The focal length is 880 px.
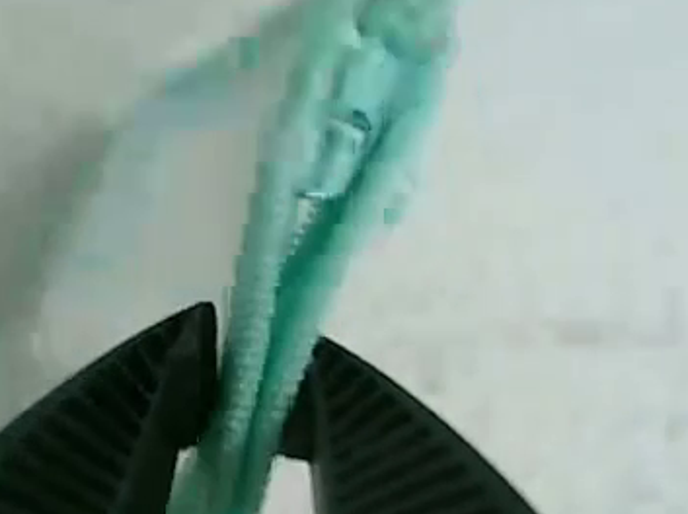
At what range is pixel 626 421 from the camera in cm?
33.5

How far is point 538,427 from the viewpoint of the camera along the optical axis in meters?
0.33

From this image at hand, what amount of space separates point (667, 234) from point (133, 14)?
22.1 cm

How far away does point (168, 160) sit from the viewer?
327mm

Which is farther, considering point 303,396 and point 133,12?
point 133,12

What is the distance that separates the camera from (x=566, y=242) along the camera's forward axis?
0.34 m

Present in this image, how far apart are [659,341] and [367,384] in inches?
9.63

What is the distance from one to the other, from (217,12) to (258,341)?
0.24 metres

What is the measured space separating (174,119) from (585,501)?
205 mm

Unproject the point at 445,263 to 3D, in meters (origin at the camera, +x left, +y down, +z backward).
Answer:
(-0.038, 0.002, -0.331)

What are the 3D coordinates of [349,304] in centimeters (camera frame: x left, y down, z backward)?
(-0.2, 1.7, -32.6)

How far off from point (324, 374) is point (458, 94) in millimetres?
235

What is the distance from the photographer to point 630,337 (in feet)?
1.10

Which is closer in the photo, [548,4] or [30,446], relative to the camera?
[30,446]

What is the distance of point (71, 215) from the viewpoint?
321 millimetres

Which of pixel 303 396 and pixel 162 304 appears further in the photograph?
pixel 162 304

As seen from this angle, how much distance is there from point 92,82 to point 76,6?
33mm

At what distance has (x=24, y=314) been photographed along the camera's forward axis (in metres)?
0.31

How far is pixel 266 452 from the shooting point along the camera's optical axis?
0.422 feet

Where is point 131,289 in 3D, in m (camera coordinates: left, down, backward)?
(0.078, 0.012, -0.319)

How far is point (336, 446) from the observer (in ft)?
0.35
